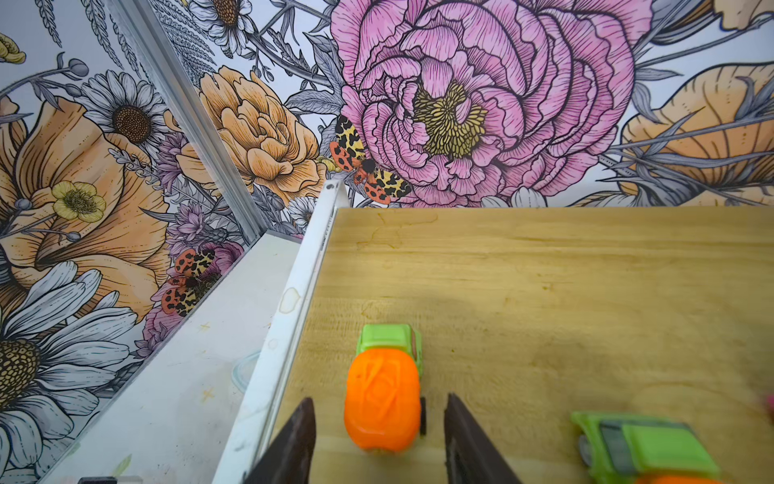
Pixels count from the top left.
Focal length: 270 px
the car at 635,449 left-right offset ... right: 8 cm
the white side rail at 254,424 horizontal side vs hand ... left
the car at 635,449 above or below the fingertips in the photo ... below
